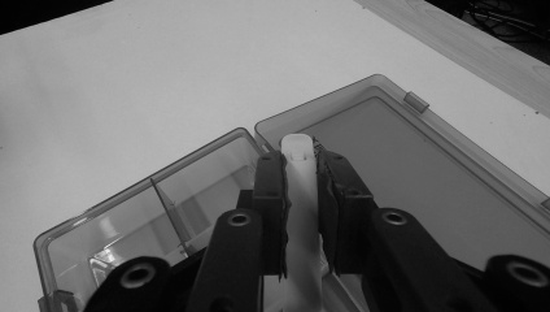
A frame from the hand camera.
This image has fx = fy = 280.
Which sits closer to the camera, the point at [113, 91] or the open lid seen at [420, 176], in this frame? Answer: the open lid seen at [420, 176]
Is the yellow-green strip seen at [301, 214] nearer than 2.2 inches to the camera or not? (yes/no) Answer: no
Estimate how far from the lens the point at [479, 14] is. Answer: 58.0 inches
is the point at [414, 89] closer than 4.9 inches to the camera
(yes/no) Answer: no
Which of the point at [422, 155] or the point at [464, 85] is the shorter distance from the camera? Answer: the point at [422, 155]
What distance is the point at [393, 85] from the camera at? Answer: 9.5 inches
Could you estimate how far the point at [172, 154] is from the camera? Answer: 8.8 inches
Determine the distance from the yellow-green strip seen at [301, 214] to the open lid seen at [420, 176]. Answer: 5.9 inches
